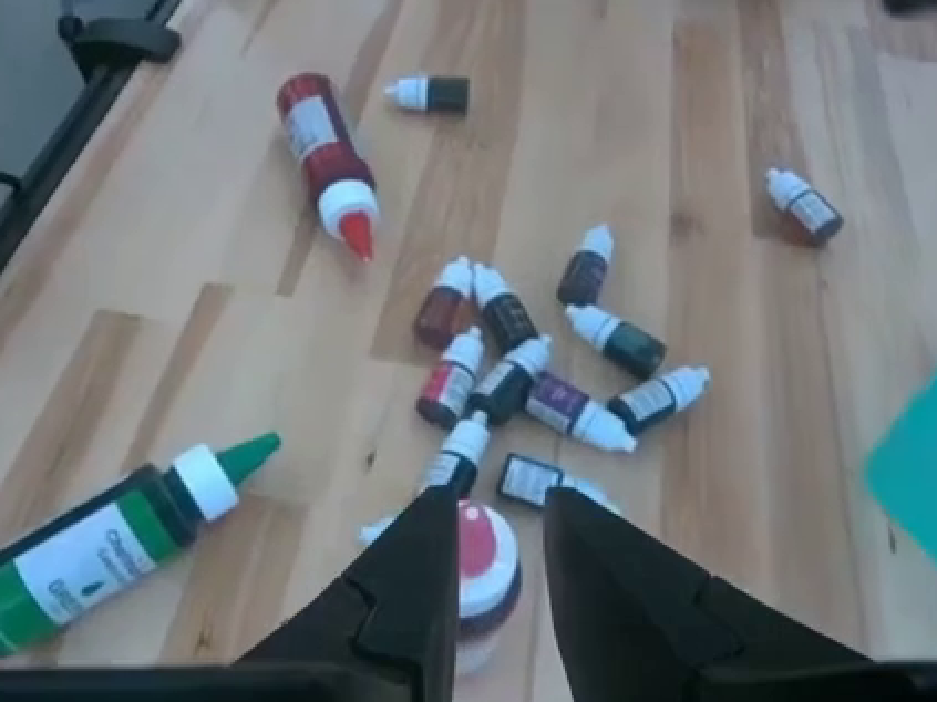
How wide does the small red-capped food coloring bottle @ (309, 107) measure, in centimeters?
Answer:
Around 2.9 centimeters.
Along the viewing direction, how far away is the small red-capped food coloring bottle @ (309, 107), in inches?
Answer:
Around 14.3 inches.
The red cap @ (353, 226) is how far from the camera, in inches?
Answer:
Around 13.3 inches.
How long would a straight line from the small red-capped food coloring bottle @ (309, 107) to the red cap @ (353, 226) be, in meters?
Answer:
Around 0.075 meters.
